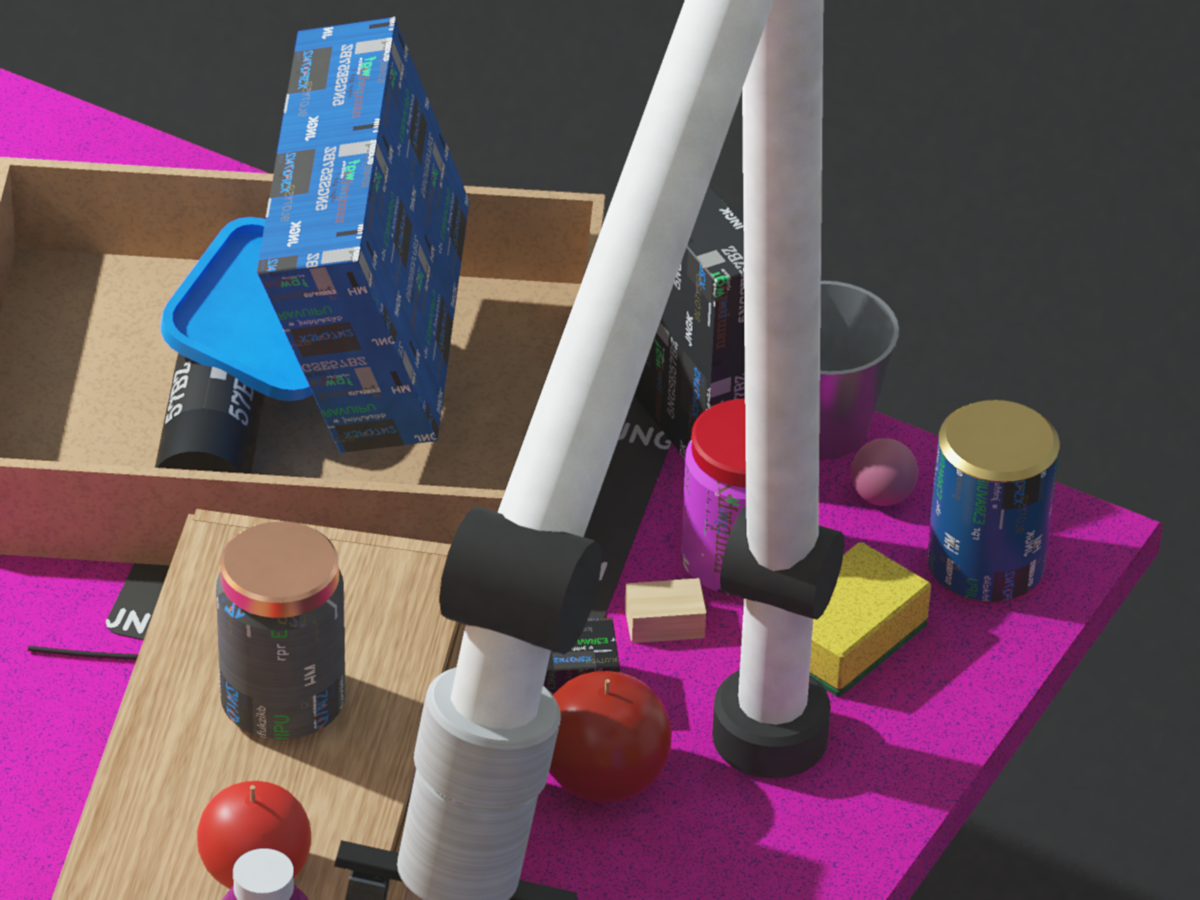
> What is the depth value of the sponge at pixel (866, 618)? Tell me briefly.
The sponge at pixel (866, 618) sits 9.5 feet from the camera.
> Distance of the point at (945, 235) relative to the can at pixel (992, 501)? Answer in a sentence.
The distance of the can at pixel (992, 501) from the point at (945, 235) is about 5.0 feet.
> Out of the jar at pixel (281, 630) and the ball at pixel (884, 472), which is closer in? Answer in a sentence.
Checking the jar at pixel (281, 630) against the ball at pixel (884, 472), the one with less depth is the jar.
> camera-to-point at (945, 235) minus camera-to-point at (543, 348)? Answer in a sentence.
The offset in depth of the point at (945, 235) relative to the point at (543, 348) is 4.2 feet.
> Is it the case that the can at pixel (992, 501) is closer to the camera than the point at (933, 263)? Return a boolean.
true
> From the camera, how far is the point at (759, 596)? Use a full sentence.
The camera's distance to the point at (759, 596) comes out to 9.0 feet.
